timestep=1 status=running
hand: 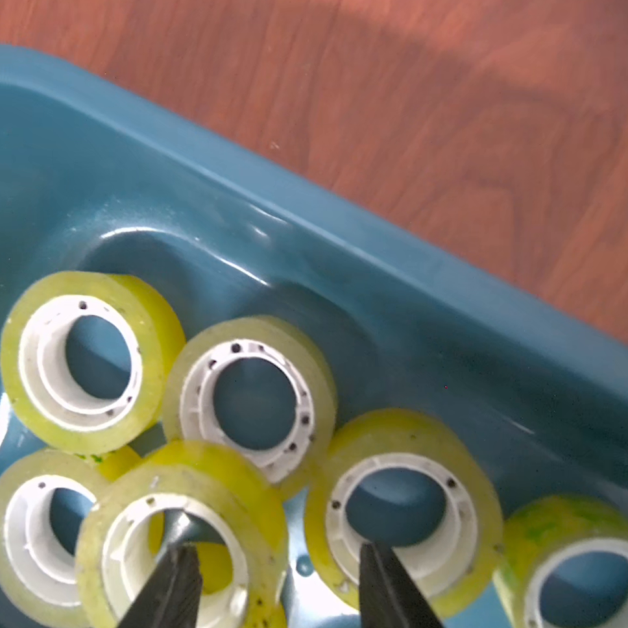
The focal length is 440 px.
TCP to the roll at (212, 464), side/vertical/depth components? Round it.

left by 2 cm; up by 2 cm; forward by 2 cm

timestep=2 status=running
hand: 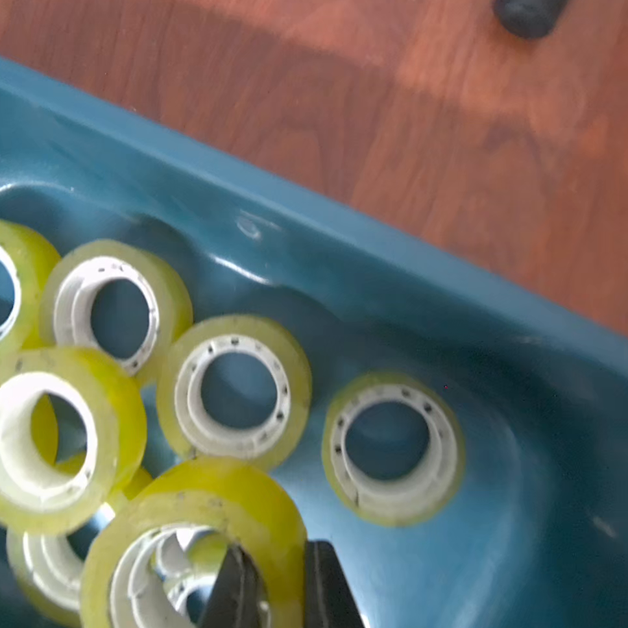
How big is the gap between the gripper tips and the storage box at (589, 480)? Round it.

approximately 8 cm

